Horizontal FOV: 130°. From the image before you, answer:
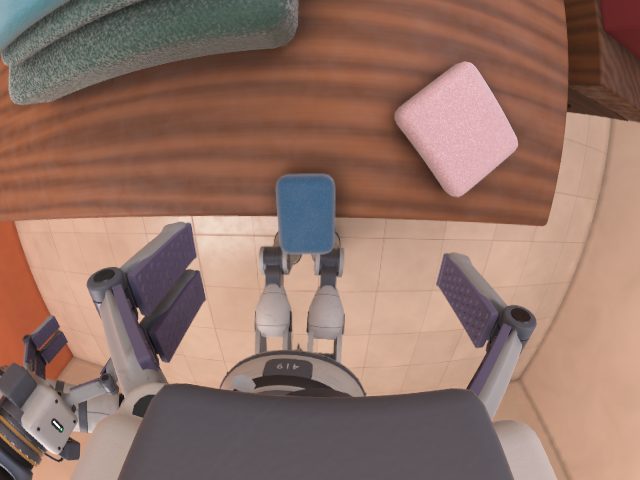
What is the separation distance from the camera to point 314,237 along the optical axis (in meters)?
0.433

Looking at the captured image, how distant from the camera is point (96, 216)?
0.469 metres

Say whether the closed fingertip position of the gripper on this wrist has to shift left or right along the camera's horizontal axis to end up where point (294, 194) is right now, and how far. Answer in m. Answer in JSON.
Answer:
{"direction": "left", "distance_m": 0.037}

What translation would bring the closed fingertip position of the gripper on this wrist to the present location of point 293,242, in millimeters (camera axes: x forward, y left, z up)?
(305, 41, 9)

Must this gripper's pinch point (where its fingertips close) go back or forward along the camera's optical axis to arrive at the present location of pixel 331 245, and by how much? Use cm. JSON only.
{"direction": "forward", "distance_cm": 31.3}

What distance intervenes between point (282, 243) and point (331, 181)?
0.124m

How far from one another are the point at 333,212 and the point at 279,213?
8.2cm

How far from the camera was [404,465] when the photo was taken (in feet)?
0.049

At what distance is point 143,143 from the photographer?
409 mm

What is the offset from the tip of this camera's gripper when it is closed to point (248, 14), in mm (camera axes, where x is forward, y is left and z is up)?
(94, 76, 254)

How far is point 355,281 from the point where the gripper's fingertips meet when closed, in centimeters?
126.2

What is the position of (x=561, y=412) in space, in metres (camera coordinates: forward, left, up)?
(1.198, -1.721, -1.229)

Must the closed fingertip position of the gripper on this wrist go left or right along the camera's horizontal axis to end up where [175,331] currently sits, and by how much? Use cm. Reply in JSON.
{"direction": "left", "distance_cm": 6.2}

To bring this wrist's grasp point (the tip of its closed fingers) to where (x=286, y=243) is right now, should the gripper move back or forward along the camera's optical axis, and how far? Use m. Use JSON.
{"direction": "forward", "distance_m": 0.307}

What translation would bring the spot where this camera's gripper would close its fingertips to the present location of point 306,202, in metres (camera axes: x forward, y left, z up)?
(0.277, 0.019, 0.068)

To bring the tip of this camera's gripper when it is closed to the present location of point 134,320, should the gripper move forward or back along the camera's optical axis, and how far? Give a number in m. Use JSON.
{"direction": "back", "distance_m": 0.072}

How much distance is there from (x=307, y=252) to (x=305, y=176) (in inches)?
4.74

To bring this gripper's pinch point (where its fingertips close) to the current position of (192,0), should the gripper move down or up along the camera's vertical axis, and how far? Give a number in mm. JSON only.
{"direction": "up", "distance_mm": 280}

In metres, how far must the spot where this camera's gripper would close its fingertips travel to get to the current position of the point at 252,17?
0.280

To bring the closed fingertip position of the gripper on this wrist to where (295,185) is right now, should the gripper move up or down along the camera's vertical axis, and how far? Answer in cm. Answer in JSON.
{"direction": "up", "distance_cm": 9.2}
